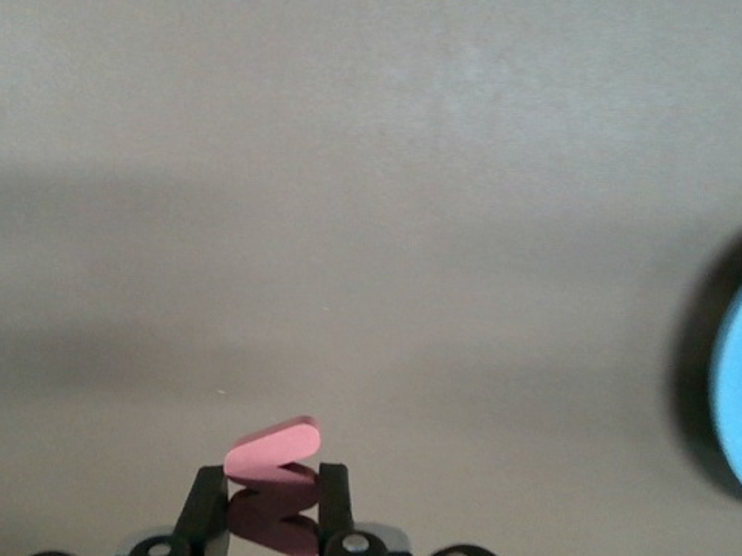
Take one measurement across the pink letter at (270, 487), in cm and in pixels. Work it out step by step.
Physical span ≈ 3.2 cm
Opposite edges: (269, 548), (273, 425)
Span in the image = √((273 - 269)² + (548 - 425)²) = 123 px
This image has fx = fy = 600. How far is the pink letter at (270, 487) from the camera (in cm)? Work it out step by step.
Depth = focal length × physical span / span in the image = 600 × 3.2 / 123 = 15.6 cm
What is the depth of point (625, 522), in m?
0.348
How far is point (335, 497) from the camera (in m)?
0.139
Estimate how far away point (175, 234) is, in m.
0.295
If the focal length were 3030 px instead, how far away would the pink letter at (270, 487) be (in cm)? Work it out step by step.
Depth = focal length × physical span / span in the image = 3030 × 3.2 / 123 = 78.8 cm
